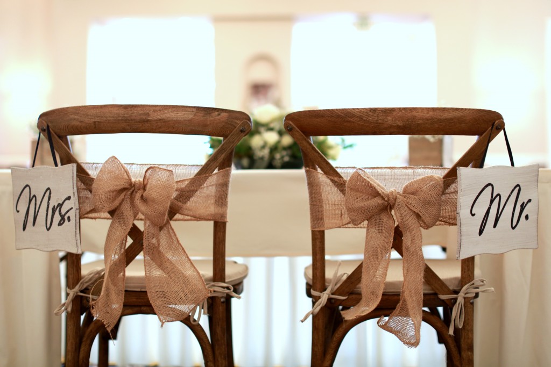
| the chair back rail located at (142,119) camera distance | 1.55 metres |
| nearer item, the floral arrangement located at (275,143) vs the cushion tie string located at (327,293) | The cushion tie string |
| the burlap bow located at (380,245) depth | 1.51 metres |
| the point at (294,294) vs the chair seat cushion located at (395,274) nearer | The chair seat cushion located at (395,274) |
| distance from camera to the point at (31,210) | 1.60 metres |
| distance camera to the point at (465,303) | 1.61 metres |
